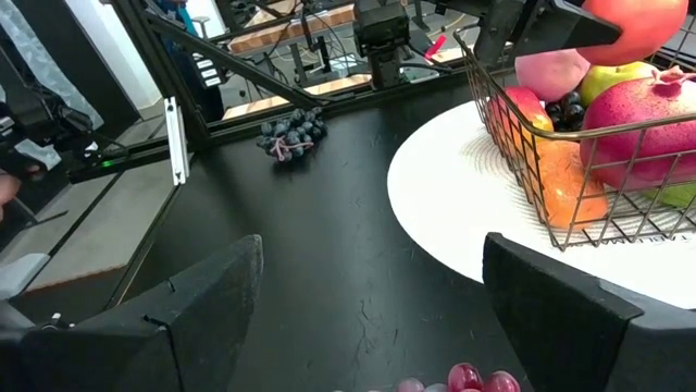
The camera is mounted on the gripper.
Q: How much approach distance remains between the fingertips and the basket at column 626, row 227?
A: Estimated 16.2 centimetres.
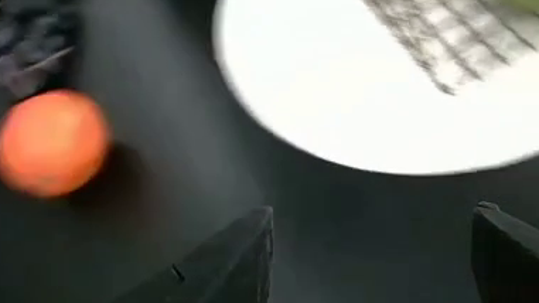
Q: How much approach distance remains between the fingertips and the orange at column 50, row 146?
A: Estimated 20.3 centimetres.
